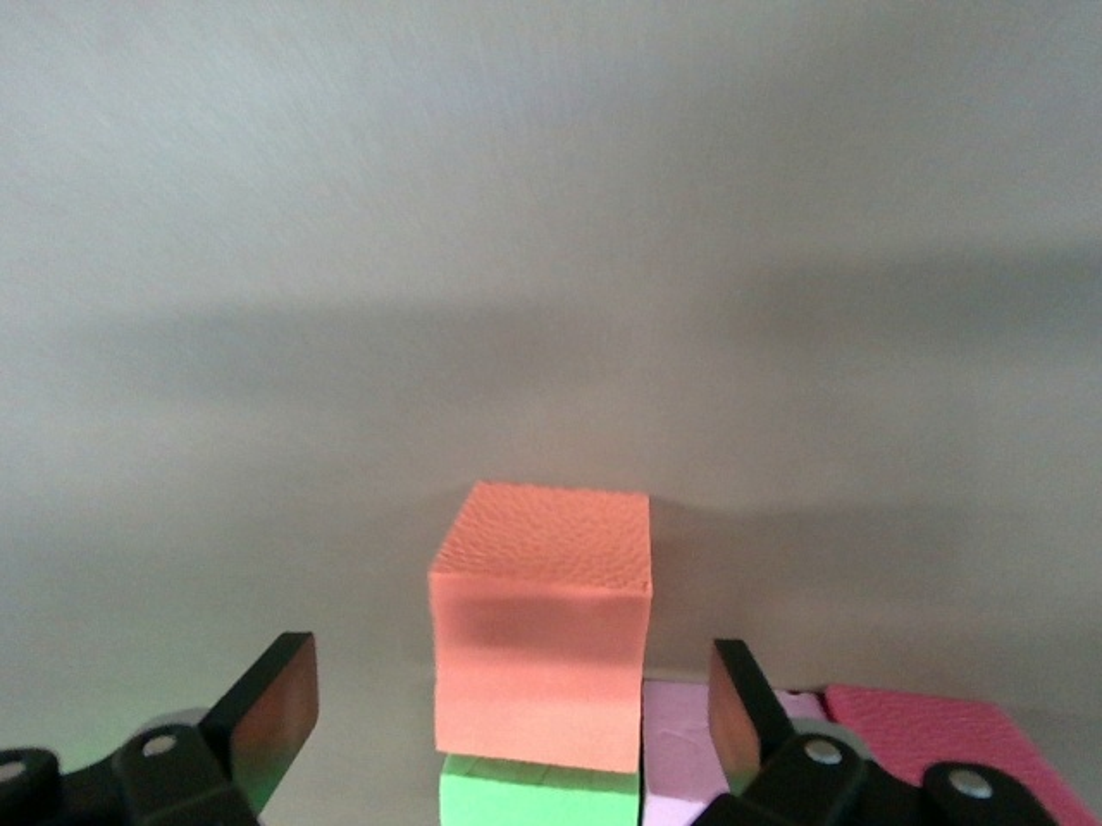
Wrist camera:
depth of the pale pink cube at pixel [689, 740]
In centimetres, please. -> Approximately 21.8 centimetres.
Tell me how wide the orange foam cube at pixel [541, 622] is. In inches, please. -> Looks like 2.2 inches.
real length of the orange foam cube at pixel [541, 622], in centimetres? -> Around 8.1 centimetres long.
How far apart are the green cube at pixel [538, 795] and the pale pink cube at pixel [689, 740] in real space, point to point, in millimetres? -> My estimate is 54 millimetres.
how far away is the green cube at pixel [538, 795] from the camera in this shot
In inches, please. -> It's roughly 7.7 inches from the lens.
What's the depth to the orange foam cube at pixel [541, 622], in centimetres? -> I'd estimate 17.2 centimetres.
